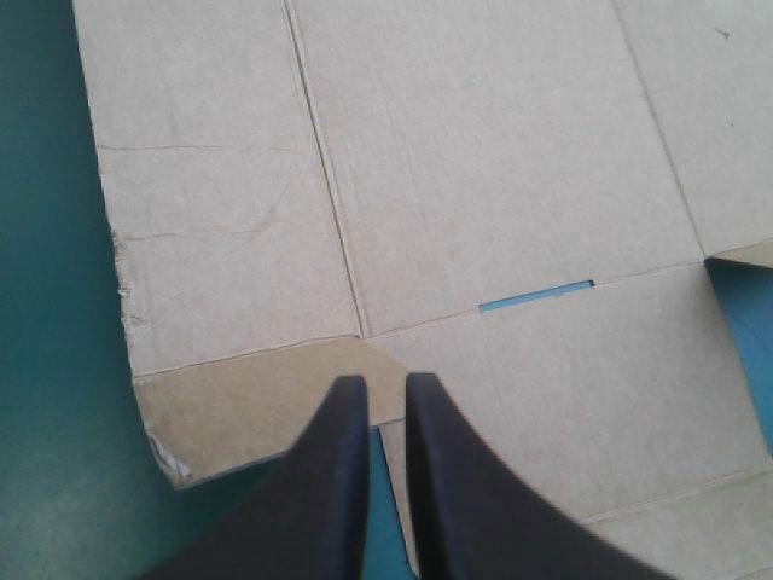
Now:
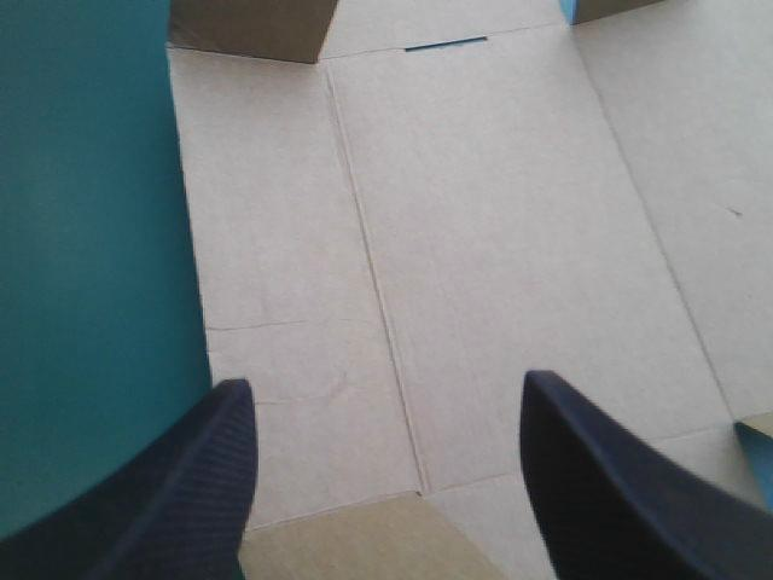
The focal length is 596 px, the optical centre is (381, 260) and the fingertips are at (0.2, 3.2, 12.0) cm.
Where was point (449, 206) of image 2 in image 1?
[400, 22]
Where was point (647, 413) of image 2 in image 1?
[613, 250]
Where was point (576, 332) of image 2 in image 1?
[540, 165]
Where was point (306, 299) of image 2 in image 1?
[225, 121]
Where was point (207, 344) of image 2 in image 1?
[99, 166]
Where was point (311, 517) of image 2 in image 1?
[230, 359]
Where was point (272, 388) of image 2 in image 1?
[182, 219]
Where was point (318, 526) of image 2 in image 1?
[237, 366]
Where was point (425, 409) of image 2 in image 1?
[366, 247]
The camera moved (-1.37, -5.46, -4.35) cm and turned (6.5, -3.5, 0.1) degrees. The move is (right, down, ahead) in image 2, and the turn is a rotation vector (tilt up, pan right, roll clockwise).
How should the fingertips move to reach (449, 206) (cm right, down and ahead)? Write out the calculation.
In image 1: (400, 22)
Lens distortion: small
Corrected for the turn = (400, 22) rotated by (-6.5, 3.5, -0.1) degrees = (435, 97)
Shift in y = 97 - 206 = -109 px
Pixels from centre = 97 - 260 = -163 px
Depth = (focal length * move down - pixels from centre * move ahead) / shift = (596 * (-5.46) - (-163) * (-4.35)) / (-109) = (-3254.16 - 709.05) / (-109) = -3963.21 / (-109) = 36.4 cm
Right of the camera = (x - centre x) * depth / focal length = (449 - 381) * 36.4 / 596 = 4.2 cm
Down from the camera = (y - centre y) * depth / focal length = (206 - 260) * 36.4 / 596 = -3.3 cm
From the fingertips = (right, down, depth) - fingertips = (4.2, -3.3, 36.4) - (0.2, 3.2, 12.0) = (4.0, -6.5, 24.4) cm
Between the fingers? no
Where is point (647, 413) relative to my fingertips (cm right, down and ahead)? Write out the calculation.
In image 1: (613, 250)
Lens distortion: small
Corrected for the turn = (613, 250) rotated by (-6.5, 3.5, -0.1) degrees = (657, 318)
Shift in y = 318 - 413 = -95 px
Pixels from centre = 318 - 260 = 58 px
Depth = (focal length * move down - pixels from centre * move ahead) / shift = (596 * (-5.46) - 58 * (-4.35)) / (-95) = (-3254.16 - (-252.3)) / (-95) = -3001.86 / (-95) = 31.6 cm
Right of the camera = (x - centre x) * depth / focal length = (647 - 381) * 31.6 / 596 = 14.1 cm
Down from the camera = (y - centre y) * depth / focal length = (413 - 260) * 31.6 / 596 = 8.1 cm
From the fingertips = (right, down, depth) - fingertips = (14.1, 8.1, 31.6) - (0.2, 3.2, 12.0) = (13.9, 4.9, 19.6) cm
Between the fingers? no
